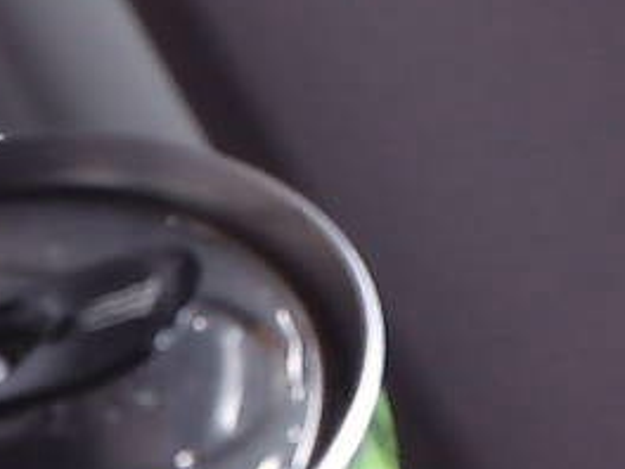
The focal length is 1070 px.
Query: distance camera the spot at (x=604, y=254)
Result: about 39.5 centimeters
Query: How far does the camera sit from the spot at (x=441, y=221)?
Result: about 41.5 centimeters
Query: How far does the spot at (x=609, y=155) lie from the point of view of this shot?
Result: about 39.0 centimeters
Query: the spot at (x=334, y=31) further than 20 centimeters from cam
Result: yes
